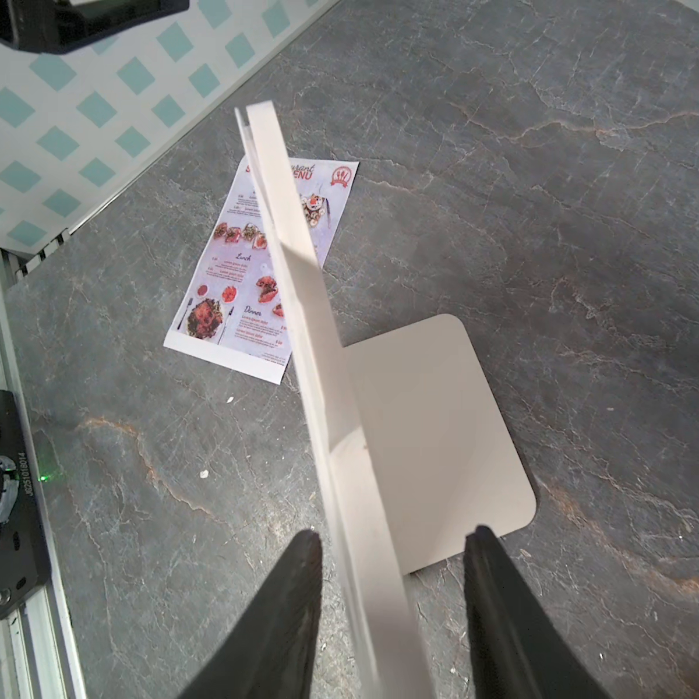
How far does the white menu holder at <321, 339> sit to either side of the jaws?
Left: 0.018 meters.
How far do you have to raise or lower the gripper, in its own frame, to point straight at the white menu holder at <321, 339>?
Up: 0.045 meters.
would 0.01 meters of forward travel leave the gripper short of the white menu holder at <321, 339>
Yes.
